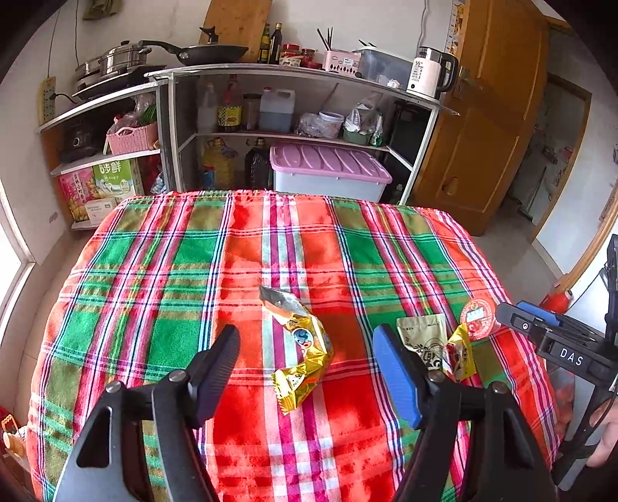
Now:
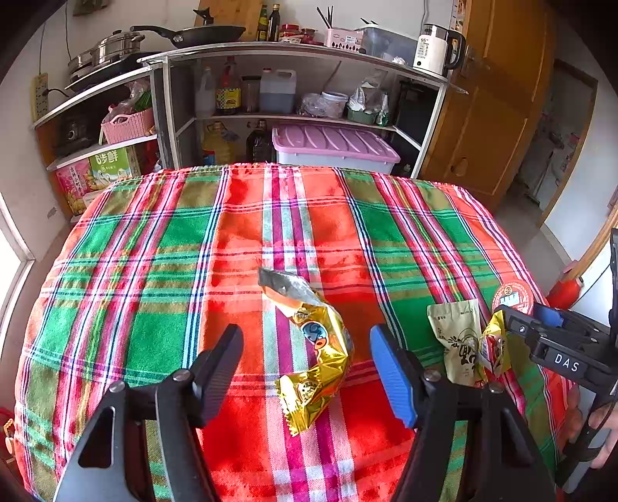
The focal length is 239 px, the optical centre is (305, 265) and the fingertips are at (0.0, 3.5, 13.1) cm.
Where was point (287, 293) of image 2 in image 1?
[282, 306]
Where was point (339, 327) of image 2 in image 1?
[320, 332]
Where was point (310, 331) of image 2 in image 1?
[299, 336]
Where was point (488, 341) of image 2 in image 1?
[448, 348]
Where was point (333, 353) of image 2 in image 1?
[315, 351]
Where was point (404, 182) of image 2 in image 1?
[388, 209]
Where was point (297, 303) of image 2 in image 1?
[289, 314]
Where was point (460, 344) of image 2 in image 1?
[424, 350]
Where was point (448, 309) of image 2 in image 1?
[416, 321]
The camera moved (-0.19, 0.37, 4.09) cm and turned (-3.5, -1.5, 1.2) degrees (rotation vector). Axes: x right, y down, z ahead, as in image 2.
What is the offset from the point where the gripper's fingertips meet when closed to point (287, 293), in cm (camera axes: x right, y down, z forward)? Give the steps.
Same point in image 1: (282, 306)
Lens distortion: small
With the camera's turn undone = (282, 306) rotated by (3.5, 1.5, -1.2) degrees = (289, 291)
Shift in x = 289 - 287 = 2 px, too small to triangulate
Estimated depth ≈ 13.0 cm
Right of the camera = (x - centre x) × depth / focal length = (287 - 305) × 13.0 / 239 = -1.0 cm
Down from the camera = (y - centre y) × depth / focal length = (293 - 265) × 13.0 / 239 = 1.5 cm
From the fingertips = (right, down, depth) - fingertips = (-1.0, 1.5, 13.0) - (0.0, 3.5, 13.1) = (-1.0, -2.0, -0.1) cm
Between the fingers? no
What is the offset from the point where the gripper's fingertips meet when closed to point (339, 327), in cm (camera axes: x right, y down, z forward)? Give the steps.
Same point in image 1: (320, 332)
Lens distortion: small
With the camera's turn undone = (320, 332) rotated by (3.5, 1.5, -1.2) degrees = (327, 316)
Shift in x = 327 - 339 = -12 px
Pixels from centre = 327 - 305 = 22 px
Depth = (focal length × move right - pixels from centre × move ahead) / shift = (239 × (-0.19) - 22 × 4.09) / (-12) = (-45.41 - 89.98) / (-12) = -135.39 / (-12) = 11.3 cm
Right of the camera = (x - centre x) × depth / focal length = (339 - 305) × 11.3 / 239 = 1.6 cm
Down from the camera = (y - centre y) × depth / focal length = (327 - 265) × 11.3 / 239 = 2.9 cm
From the fingertips = (right, down, depth) - fingertips = (1.6, 2.9, 11.3) - (0.0, 3.5, 13.1) = (1.6, -0.6, -1.8) cm
Between the fingers? yes
